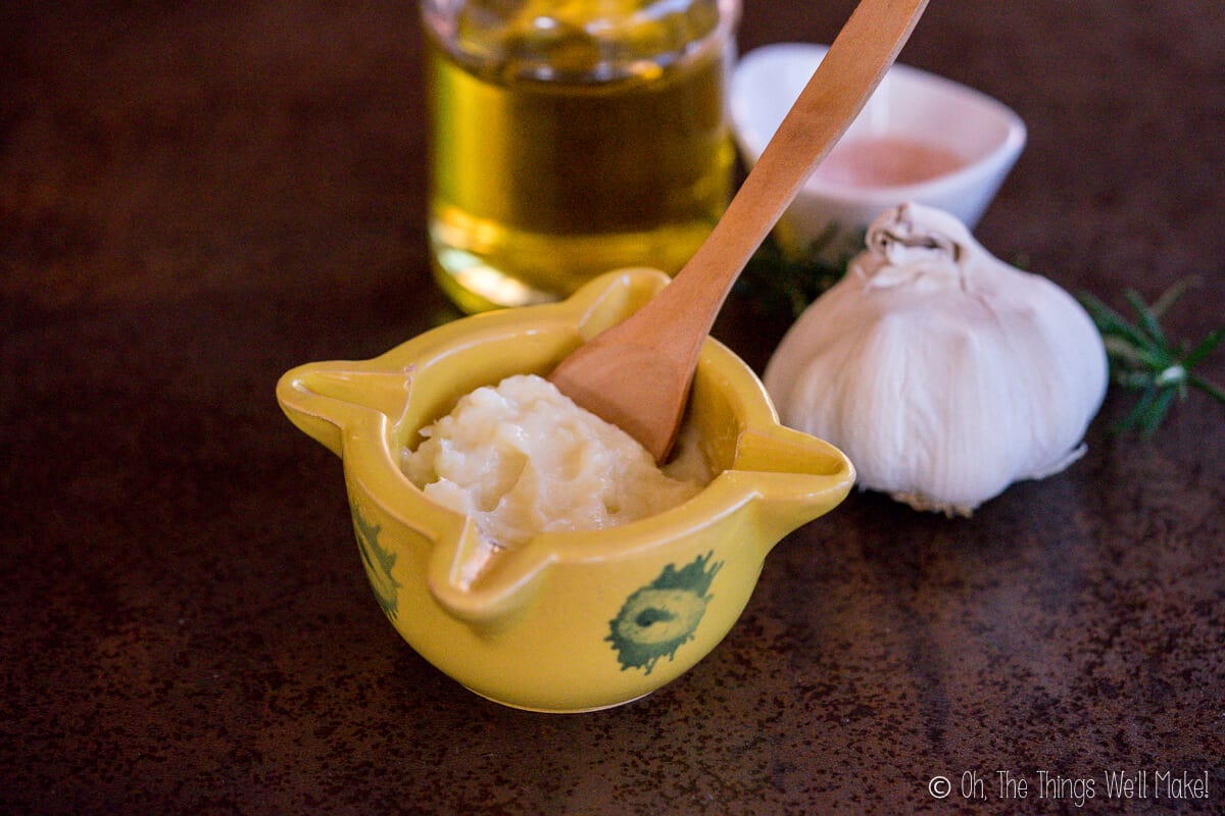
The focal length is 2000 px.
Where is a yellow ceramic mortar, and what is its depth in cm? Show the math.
Location: (561, 578)
Edge pixels: (287, 412), (762, 559)
Apparent size = √((762 − 287)² + (559 − 412)²) = 497 px
Physical size ≈ 7.9 cm
Distance from the camera = focal length × physical size / apparent size = 2000 × 7.9 / 497 = 31.8 cm
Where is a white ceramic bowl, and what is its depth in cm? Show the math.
Location: (884, 118)
Edge pixels: (733, 126), (1015, 160)
Apparent size = √((1015 − 733)² + (160 − 126)²) = 284 px
Physical size ≈ 6.3 cm
Distance from the camera = focal length × physical size / apparent size = 2000 × 6.3 / 284 = 44.4 cm
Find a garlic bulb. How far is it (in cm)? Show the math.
Location: (939, 366)
Edge pixels: (790, 329), (1098, 405)
Apparent size = √((1098 − 790)² + (405 − 329)²) = 317 px
Physical size ≈ 6.0 cm
Distance from the camera = focal length × physical size / apparent size = 2000 × 6.0 / 317 = 37.9 cm
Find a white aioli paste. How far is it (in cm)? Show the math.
Location: (538, 465)
Edge pixels: (405, 450), (699, 490)
Apparent size = √((699 − 405)² + (490 − 450)²) = 297 px
Physical size ≈ 5.0 cm
Distance from the camera = focal length × physical size / apparent size = 2000 × 5.0 / 297 = 33.7 cm
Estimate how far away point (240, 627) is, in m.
0.35
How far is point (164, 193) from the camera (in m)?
0.47
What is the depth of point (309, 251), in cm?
45.2
